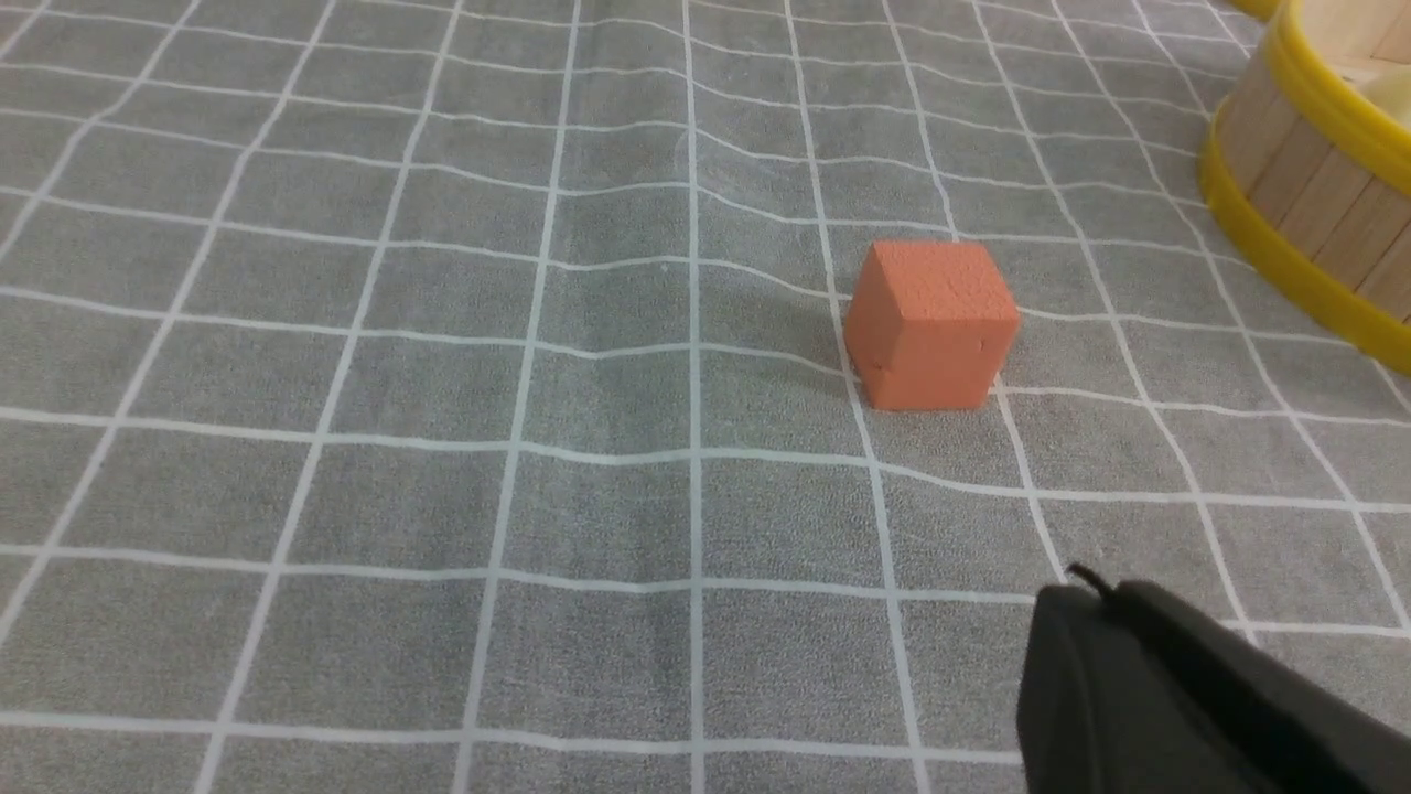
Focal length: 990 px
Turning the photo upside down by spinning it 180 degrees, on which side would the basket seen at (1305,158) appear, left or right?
left
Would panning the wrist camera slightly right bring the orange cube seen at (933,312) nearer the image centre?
yes
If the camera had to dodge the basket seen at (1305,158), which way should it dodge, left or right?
left
